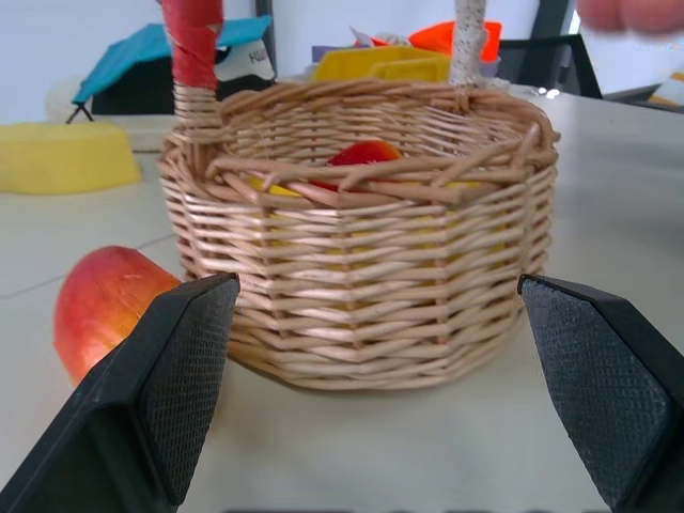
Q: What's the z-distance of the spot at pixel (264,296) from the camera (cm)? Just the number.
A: 16.8
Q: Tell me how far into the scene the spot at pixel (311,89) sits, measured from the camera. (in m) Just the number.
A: 0.298
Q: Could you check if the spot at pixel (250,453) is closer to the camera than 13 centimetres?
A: no
